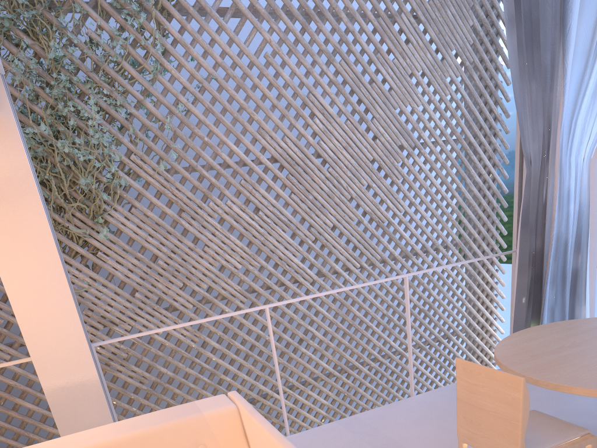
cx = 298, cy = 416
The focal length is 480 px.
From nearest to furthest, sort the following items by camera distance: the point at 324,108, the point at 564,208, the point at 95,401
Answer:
the point at 95,401 → the point at 564,208 → the point at 324,108

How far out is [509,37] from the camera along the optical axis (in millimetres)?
1554

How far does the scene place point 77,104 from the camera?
2454mm

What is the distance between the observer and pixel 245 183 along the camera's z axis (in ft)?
9.82

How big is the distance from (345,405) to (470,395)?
2.80m

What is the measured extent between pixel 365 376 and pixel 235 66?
2.28m

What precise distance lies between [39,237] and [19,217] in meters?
0.06

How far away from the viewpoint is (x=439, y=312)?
4.10 meters

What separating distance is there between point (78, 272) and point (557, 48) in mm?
2400

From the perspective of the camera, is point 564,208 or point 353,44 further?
point 353,44

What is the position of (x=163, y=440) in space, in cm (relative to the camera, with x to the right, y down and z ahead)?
(-32, 6, 112)

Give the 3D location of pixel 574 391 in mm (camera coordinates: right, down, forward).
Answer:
(586, -55, 1018)

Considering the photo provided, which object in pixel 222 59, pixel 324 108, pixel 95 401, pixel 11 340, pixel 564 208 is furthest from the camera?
pixel 11 340

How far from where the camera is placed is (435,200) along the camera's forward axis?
3.76 meters

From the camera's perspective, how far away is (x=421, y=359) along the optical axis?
416 cm

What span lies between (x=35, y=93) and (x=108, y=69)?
1.27ft

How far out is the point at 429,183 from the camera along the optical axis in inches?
193

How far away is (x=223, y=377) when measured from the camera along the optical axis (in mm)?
3285

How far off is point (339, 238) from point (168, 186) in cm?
123

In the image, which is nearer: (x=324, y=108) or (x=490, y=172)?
(x=324, y=108)

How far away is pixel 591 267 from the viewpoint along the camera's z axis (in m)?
1.76

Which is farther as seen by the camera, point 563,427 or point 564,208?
point 564,208

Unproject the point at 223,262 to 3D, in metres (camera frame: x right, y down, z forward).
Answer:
(-0.48, -0.98, 3.06)
